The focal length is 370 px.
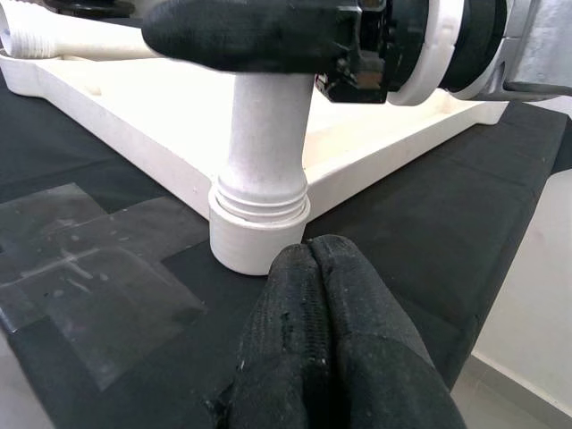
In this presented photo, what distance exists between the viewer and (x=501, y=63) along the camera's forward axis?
0.128 m

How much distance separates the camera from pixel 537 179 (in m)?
0.351

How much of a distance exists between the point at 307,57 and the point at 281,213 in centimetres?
7.0

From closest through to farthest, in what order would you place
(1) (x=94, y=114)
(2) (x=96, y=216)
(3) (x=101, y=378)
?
(3) (x=101, y=378) < (2) (x=96, y=216) < (1) (x=94, y=114)

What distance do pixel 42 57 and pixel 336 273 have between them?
0.395 m

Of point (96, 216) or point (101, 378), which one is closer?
point (101, 378)

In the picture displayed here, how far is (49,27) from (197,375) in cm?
37.1

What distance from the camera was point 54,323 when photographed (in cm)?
14.1

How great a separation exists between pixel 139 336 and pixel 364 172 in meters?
0.171

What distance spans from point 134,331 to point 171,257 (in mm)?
46

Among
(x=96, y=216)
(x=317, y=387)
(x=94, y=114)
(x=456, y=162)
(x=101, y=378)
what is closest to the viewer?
(x=317, y=387)

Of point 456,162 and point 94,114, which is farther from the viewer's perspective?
point 456,162

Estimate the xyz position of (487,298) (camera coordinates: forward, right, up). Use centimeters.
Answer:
(20.2, 11.1, -4.7)

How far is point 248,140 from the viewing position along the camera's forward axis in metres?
0.143

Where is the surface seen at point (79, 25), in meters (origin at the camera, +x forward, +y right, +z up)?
(0.361, -0.210, 0.191)

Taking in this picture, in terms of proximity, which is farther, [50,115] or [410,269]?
[50,115]

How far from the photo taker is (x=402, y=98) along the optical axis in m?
0.133

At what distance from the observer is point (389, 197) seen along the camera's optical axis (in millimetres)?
265

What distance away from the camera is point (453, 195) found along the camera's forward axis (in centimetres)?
29.0

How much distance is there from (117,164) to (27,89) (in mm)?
158

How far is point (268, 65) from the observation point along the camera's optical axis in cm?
11.1

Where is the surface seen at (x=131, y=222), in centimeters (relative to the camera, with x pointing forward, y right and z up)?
(20.4, -8.9, -0.4)

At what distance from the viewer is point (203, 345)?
0.143 metres
